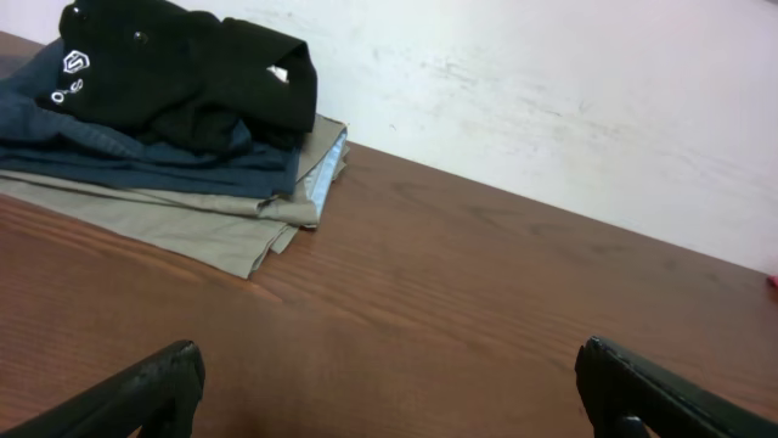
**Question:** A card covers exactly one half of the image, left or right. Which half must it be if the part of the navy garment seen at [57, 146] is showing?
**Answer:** Right.

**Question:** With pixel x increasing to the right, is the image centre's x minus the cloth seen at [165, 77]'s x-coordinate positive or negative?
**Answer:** Positive.

